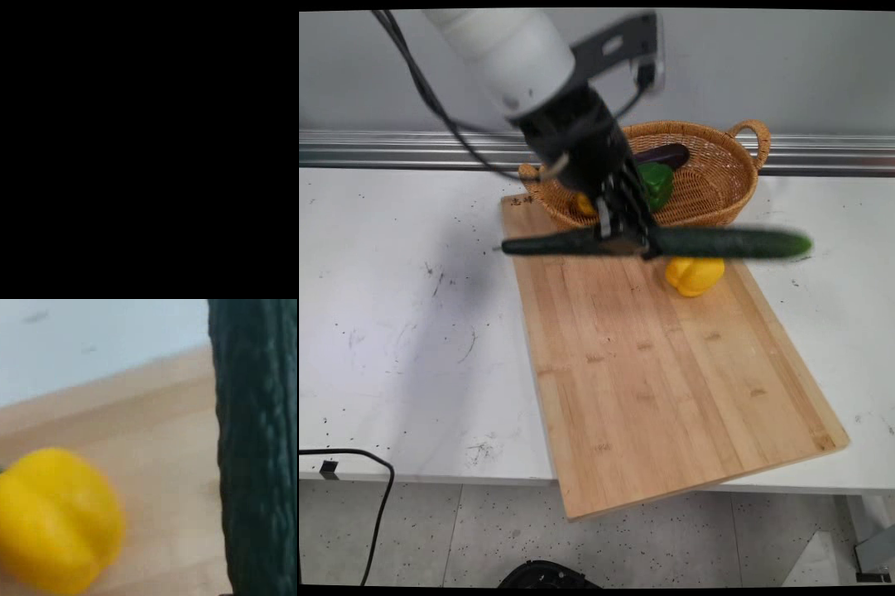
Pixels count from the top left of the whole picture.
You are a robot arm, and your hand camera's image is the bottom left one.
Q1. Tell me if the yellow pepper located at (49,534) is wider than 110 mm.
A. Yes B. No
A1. B. No

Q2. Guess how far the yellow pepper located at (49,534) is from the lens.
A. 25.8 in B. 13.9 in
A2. B. 13.9 in

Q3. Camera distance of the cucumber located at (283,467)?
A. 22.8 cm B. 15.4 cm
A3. B. 15.4 cm

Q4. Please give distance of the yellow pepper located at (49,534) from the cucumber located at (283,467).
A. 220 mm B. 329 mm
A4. A. 220 mm

